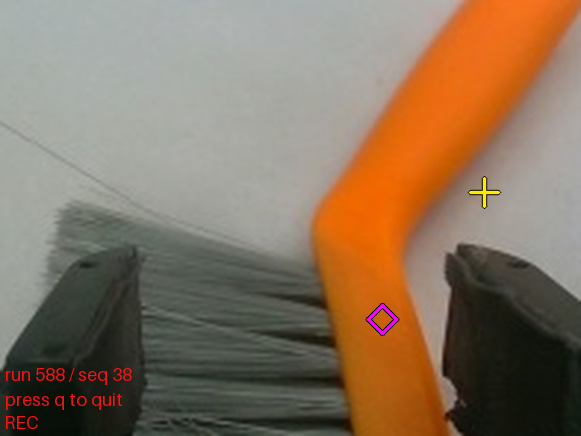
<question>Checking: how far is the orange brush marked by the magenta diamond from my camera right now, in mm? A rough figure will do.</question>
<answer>About 117 millimetres.</answer>
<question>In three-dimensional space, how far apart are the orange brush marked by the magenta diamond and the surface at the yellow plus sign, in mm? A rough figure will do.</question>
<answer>About 50 millimetres.</answer>
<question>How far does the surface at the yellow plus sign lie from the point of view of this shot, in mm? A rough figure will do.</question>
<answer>About 151 millimetres.</answer>
